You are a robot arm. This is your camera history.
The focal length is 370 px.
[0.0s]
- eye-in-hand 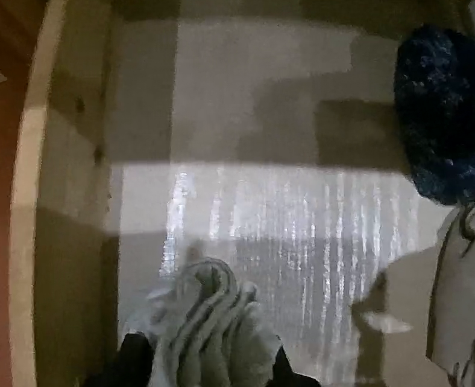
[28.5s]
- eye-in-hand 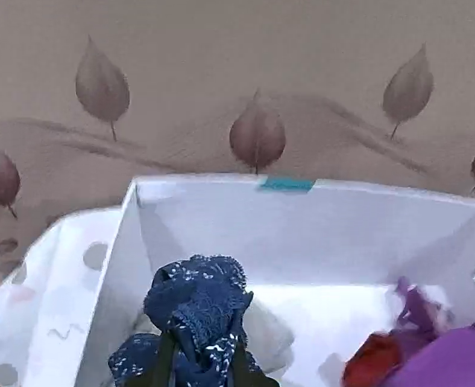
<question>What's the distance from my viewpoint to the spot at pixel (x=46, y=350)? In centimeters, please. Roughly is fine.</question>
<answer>26</answer>
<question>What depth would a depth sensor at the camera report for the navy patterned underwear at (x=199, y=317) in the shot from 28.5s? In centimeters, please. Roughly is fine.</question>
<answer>11</answer>
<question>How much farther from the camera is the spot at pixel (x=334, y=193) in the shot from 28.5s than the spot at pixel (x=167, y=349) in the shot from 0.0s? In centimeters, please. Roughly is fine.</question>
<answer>17</answer>
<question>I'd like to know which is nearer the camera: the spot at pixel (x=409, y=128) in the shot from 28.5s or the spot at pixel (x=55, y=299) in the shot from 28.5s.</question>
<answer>spot at pixel (x=55, y=299) in the shot from 28.5s</answer>
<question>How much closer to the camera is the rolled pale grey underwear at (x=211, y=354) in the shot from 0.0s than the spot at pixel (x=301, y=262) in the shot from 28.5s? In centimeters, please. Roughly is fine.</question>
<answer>21</answer>
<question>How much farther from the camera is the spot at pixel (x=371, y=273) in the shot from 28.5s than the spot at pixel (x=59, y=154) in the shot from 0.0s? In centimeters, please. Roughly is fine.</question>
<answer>20</answer>
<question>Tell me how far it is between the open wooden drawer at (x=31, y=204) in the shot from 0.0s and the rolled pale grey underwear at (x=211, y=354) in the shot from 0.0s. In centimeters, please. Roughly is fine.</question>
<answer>7</answer>
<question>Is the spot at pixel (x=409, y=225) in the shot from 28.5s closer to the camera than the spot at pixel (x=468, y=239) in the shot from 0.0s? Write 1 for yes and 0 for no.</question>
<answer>0</answer>
